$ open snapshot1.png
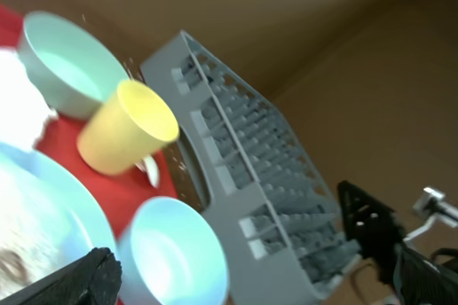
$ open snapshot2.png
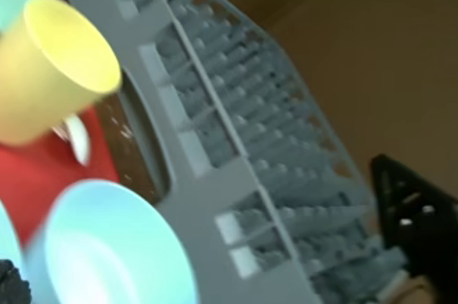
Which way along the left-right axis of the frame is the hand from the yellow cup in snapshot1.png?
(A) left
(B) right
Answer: (B) right
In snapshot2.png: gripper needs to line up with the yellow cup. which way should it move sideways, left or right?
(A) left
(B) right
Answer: (A) left
